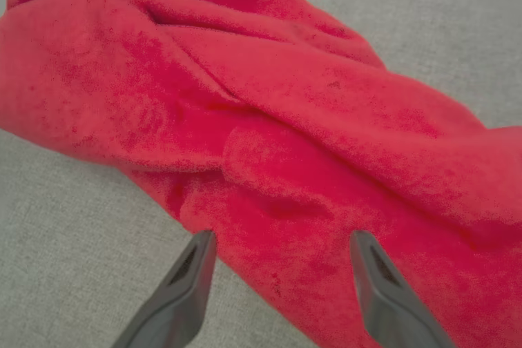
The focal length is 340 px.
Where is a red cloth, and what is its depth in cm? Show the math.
Pixel: (322, 134)
Endpoints: (303, 332), (421, 83)
Span in the image = √((421 − 303)² + (332 − 83)²) = 276 px
Physical span ≈ 11.0 cm
Distance = focal length × physical span ÷ span in the image = 340 × 11.0 ÷ 276 = 13.6 cm
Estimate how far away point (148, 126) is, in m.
0.15
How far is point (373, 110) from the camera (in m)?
0.13
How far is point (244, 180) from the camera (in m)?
0.14
